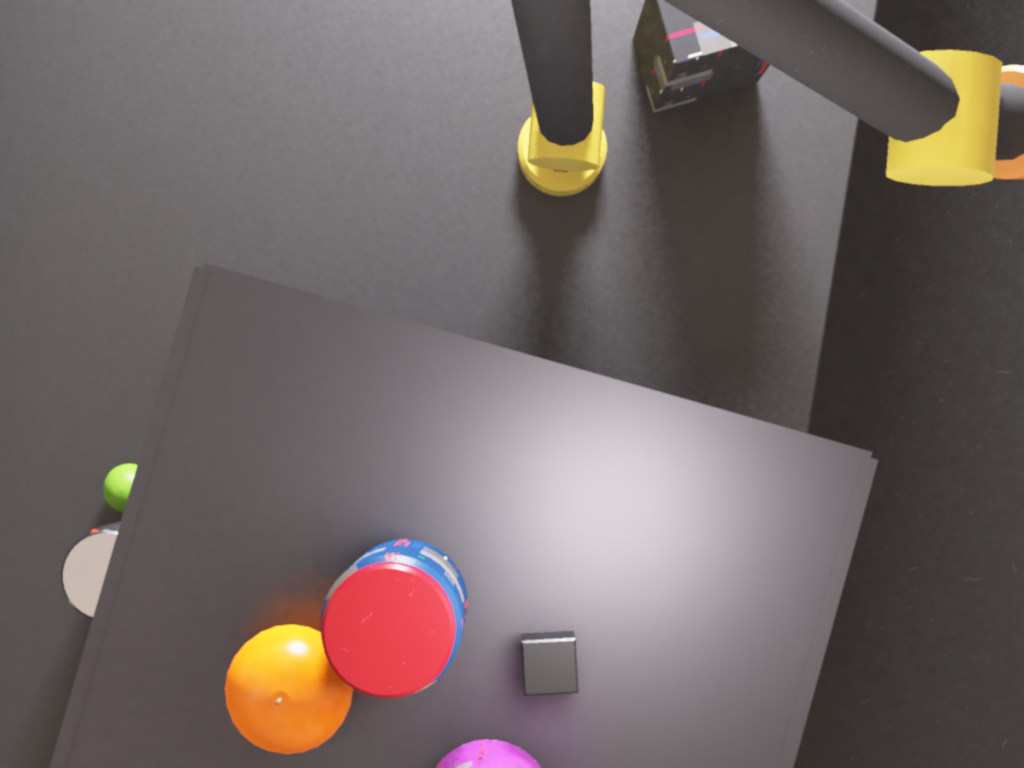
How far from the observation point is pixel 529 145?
3.797 feet

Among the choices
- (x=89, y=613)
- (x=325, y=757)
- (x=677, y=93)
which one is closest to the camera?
(x=325, y=757)

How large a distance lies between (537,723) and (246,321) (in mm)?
288

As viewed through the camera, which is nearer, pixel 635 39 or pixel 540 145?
pixel 540 145

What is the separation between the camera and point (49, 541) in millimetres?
1276

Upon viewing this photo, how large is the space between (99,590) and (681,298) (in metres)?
0.554

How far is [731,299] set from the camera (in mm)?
1282

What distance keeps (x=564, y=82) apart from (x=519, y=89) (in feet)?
1.204

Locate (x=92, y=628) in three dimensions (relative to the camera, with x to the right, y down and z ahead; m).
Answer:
(-0.243, 0.141, 0.830)

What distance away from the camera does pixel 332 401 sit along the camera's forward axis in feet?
2.736

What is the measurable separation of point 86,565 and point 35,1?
521 millimetres

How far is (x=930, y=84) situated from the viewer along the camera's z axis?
762mm

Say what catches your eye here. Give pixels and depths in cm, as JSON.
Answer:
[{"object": "box", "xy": [688, 58], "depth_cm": 111.2}]

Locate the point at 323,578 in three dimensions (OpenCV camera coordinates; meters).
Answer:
(-0.109, 0.113, 0.831)

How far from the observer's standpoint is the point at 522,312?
4.204ft

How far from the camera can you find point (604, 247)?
128.3cm

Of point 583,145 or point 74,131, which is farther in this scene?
point 74,131

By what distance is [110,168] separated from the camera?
1.285 metres
